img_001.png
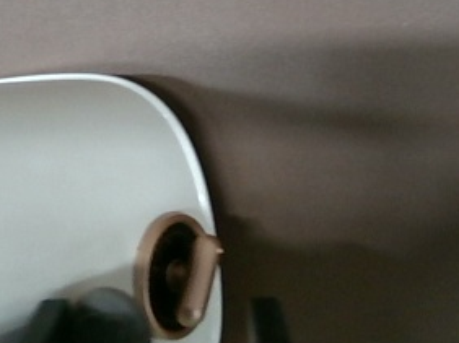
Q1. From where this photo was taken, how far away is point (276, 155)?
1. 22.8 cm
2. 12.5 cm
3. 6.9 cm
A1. 1. 22.8 cm

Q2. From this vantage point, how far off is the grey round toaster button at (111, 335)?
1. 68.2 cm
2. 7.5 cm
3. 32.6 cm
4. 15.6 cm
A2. 4. 15.6 cm

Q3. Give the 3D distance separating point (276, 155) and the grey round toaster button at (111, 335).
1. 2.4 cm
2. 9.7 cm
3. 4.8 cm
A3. 2. 9.7 cm

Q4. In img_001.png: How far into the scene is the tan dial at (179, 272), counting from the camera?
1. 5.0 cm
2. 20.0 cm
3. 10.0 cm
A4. 2. 20.0 cm

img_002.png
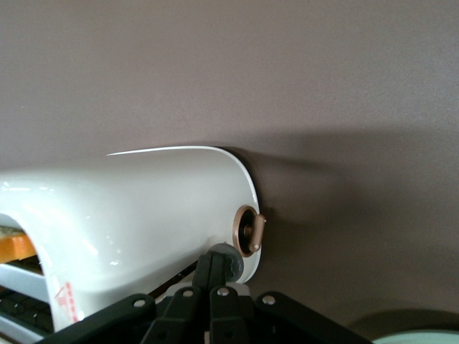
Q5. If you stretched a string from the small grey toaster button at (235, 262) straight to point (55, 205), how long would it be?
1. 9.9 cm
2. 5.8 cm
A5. 1. 9.9 cm

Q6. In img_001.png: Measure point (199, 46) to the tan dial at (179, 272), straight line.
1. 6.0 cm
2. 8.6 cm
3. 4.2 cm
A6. 2. 8.6 cm

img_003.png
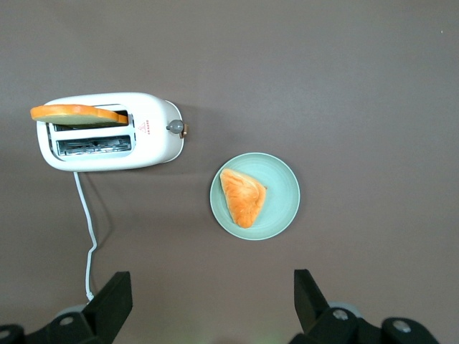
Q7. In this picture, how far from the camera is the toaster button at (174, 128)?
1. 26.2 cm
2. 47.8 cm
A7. 2. 47.8 cm

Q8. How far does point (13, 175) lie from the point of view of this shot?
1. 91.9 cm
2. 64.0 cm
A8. 2. 64.0 cm

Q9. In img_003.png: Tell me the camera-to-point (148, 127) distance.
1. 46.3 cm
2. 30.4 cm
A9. 1. 46.3 cm

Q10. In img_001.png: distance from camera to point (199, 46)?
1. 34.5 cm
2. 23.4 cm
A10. 2. 23.4 cm

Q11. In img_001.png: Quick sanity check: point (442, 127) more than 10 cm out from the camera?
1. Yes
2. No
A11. 1. Yes

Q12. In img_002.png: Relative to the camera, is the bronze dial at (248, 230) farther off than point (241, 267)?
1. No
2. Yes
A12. 2. Yes

